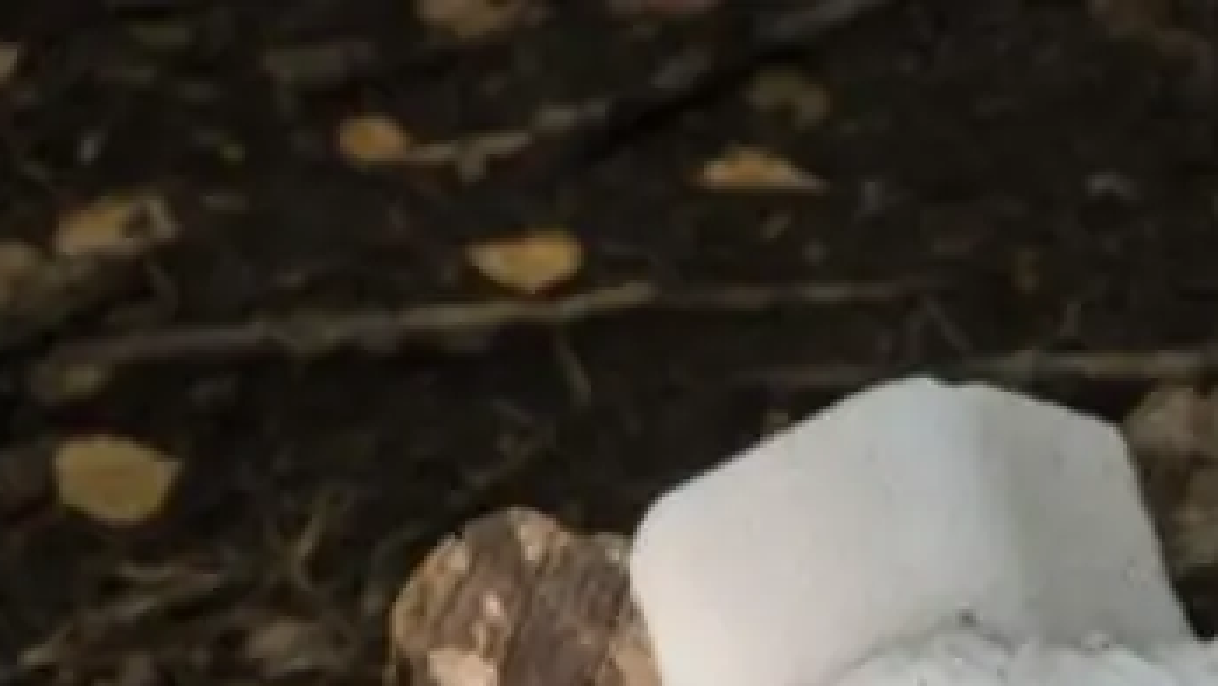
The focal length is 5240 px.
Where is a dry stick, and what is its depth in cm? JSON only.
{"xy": [453, 323], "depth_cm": 222.8}
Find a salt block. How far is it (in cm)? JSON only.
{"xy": [890, 547], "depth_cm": 155.0}
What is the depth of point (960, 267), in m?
2.294
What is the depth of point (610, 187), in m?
2.348
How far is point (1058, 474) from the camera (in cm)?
158.3
